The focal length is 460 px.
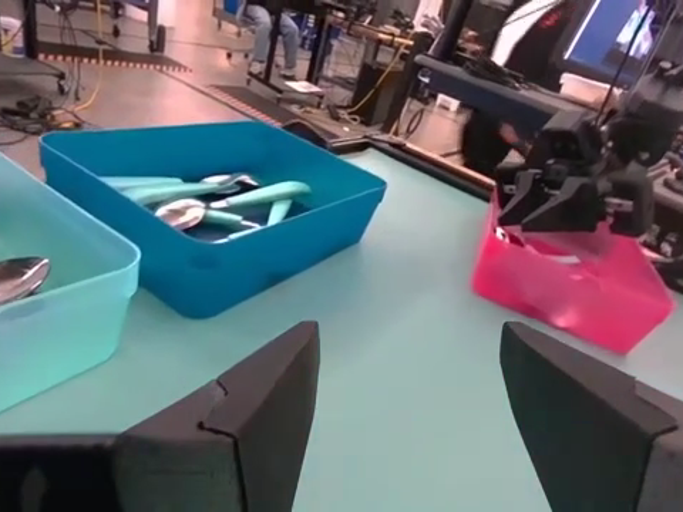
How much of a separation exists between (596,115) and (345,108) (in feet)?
14.189

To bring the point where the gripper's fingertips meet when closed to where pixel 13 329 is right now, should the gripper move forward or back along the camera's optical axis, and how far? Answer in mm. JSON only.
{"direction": "forward", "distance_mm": 107}

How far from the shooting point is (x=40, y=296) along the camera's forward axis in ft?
0.711

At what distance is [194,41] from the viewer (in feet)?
17.048

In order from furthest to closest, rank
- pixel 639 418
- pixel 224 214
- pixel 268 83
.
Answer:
1. pixel 268 83
2. pixel 224 214
3. pixel 639 418

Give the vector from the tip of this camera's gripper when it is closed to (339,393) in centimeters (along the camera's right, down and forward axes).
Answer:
(-1.8, 7.0, 19.2)

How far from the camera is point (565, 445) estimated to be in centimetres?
7.6

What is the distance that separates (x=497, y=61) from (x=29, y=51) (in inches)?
128.53

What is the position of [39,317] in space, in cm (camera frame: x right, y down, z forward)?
(-14.1, 2.9, 22.3)

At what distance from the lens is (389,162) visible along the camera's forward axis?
2.510 ft

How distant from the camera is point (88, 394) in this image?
257mm

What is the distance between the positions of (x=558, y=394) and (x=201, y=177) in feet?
1.588

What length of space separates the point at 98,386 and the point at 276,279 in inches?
6.05

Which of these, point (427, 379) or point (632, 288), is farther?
point (632, 288)

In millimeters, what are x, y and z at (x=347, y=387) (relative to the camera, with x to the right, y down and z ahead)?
(5, 87, 306)

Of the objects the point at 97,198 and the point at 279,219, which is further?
the point at 279,219

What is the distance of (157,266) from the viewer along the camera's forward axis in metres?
0.317

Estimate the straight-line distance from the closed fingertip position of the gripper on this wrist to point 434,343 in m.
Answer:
0.274

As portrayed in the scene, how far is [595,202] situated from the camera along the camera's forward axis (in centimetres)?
44.8

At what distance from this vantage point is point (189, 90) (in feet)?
12.829

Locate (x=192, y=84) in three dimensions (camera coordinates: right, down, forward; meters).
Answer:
(-1.279, -1.483, 4.064)

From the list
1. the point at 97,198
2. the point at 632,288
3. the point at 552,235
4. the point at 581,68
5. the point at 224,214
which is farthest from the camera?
the point at 581,68

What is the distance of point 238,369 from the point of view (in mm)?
80

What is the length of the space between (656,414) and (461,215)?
607 mm

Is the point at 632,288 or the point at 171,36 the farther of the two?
the point at 171,36

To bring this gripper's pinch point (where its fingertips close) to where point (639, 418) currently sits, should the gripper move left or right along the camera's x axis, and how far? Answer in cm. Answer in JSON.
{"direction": "right", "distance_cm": 2.4}

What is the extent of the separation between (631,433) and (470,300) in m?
0.397
